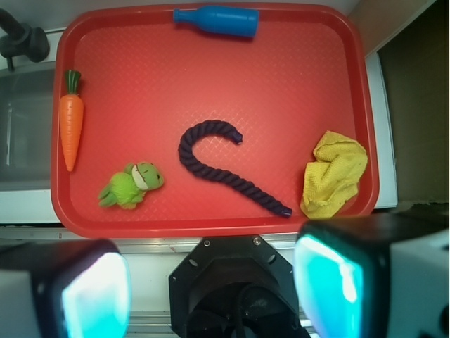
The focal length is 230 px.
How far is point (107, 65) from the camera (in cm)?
31.1
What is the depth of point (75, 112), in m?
0.291
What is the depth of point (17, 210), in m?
0.305
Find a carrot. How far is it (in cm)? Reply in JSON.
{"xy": [71, 127], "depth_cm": 28.8}
